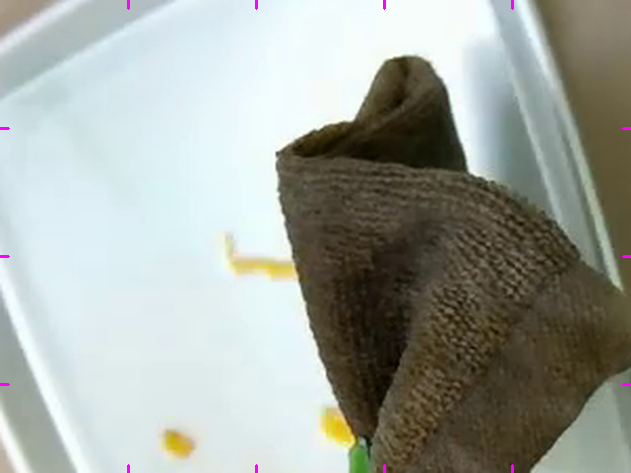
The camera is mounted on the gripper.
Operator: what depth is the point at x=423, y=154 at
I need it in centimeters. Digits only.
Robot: 12.7
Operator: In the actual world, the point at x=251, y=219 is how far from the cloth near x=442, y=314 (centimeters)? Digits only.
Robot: 20.5
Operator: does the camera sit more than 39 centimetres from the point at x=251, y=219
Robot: No
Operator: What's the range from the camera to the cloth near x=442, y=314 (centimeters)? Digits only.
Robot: 10.9
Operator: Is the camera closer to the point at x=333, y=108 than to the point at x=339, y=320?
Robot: No
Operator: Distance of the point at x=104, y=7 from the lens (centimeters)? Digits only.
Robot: 29.8
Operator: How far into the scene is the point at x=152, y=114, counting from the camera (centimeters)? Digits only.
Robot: 31.4
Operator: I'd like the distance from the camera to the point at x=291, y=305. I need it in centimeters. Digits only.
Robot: 31.0
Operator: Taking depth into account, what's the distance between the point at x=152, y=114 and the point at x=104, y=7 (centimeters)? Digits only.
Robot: 5.0
